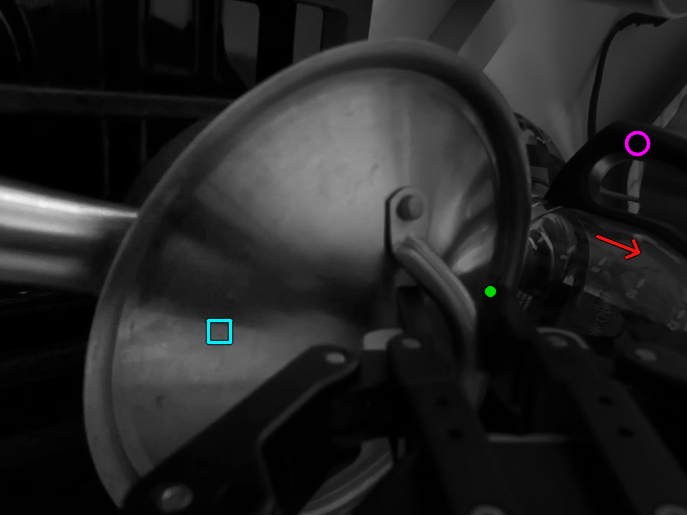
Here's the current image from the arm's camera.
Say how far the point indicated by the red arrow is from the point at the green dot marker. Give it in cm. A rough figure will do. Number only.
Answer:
18
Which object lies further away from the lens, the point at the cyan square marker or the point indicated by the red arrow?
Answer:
point indicated by the red arrow
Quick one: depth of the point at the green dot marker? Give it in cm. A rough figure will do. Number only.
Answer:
16
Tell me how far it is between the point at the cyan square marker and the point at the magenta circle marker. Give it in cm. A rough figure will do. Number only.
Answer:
28
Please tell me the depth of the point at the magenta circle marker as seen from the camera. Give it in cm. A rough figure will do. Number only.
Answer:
31
